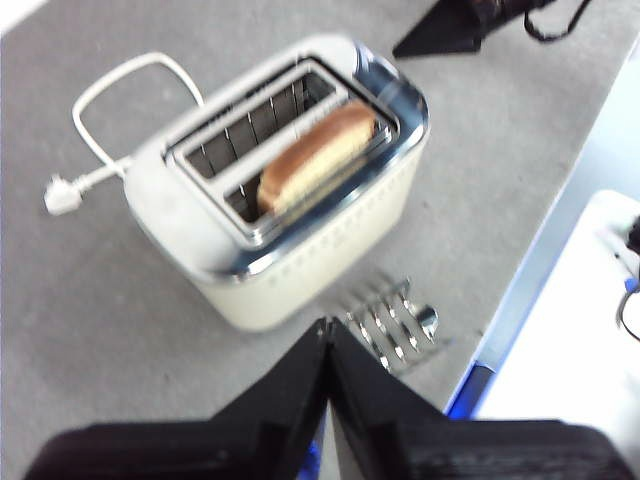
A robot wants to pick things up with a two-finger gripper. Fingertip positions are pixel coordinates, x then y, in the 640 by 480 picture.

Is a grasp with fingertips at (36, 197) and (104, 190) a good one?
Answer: Yes

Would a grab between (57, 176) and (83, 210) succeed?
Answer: Yes

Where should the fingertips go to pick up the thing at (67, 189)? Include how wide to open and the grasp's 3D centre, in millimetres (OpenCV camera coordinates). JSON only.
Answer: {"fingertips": [[64, 177], [76, 209]], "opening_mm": 50, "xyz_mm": [-307, -56, 546]}

